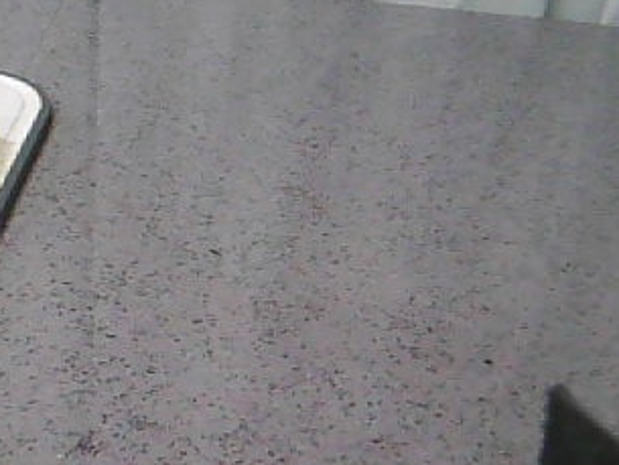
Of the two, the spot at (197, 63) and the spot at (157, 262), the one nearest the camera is the spot at (157, 262).
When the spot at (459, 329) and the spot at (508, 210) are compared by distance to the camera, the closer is the spot at (459, 329).
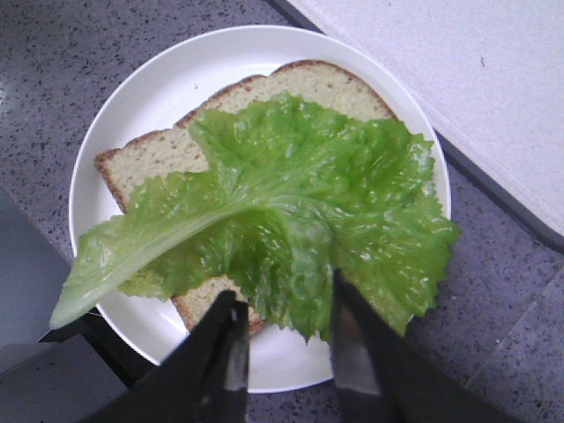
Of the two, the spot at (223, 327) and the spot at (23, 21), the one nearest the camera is the spot at (223, 327).
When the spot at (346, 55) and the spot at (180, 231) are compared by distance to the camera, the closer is the spot at (180, 231).
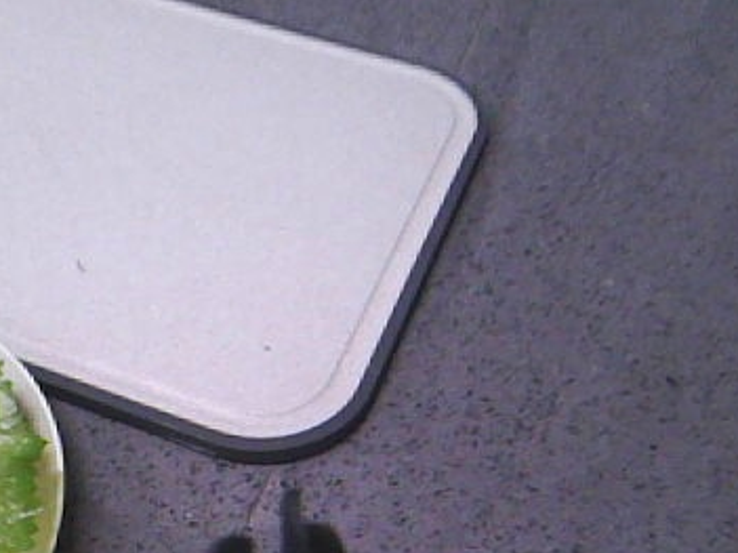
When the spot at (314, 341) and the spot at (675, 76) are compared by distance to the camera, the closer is the spot at (314, 341).
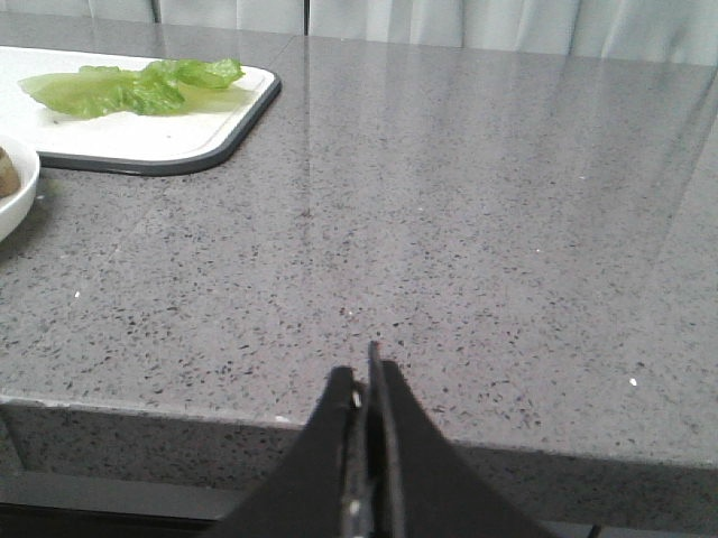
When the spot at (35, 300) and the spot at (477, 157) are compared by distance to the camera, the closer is the spot at (35, 300).
